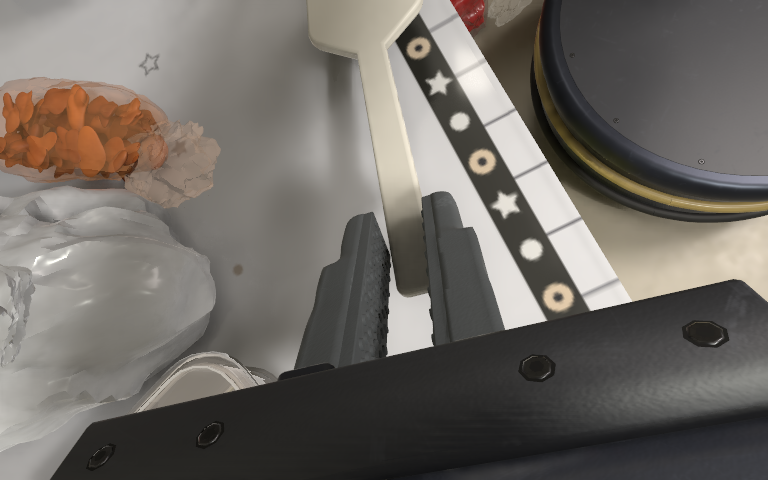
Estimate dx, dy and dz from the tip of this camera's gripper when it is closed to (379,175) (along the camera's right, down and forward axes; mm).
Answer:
(-9, -21, 16)

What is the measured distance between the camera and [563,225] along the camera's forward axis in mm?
215

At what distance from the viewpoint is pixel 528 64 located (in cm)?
98.3

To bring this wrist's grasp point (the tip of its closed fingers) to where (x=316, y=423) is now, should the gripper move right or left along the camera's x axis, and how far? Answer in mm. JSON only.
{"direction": "left", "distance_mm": 17}

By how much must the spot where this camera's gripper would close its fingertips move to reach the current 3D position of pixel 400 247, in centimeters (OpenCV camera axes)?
(-0.2, 0.7, 0.0)

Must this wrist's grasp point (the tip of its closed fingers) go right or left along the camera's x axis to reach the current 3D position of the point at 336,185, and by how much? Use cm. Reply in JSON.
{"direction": "left", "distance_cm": 3.4}

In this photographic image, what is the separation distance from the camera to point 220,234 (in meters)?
0.26

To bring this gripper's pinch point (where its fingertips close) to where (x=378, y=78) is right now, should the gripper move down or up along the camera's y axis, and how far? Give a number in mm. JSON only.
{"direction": "up", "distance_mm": 66}

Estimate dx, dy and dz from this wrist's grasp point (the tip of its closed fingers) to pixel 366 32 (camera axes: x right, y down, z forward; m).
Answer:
(-0.016, -0.093, 0.050)

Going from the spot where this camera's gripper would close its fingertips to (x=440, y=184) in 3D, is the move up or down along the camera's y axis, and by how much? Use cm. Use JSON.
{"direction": "up", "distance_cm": 2.5}

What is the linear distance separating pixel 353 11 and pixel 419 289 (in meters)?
0.15

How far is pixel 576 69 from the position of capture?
0.70 meters

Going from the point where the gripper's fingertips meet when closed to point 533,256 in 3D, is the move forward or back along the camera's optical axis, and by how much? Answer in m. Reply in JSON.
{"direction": "forward", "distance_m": 0.060}

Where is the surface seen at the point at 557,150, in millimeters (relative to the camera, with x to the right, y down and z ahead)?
(333, -172, 837)

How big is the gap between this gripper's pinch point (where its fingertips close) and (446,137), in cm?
10.0

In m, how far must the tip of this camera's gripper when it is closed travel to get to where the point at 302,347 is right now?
0.07

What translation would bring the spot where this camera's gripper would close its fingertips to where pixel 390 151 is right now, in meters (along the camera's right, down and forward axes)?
(-0.005, -0.031, 0.018)

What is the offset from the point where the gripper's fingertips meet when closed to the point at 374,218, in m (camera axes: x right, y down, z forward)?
(-0.011, -0.003, -0.004)
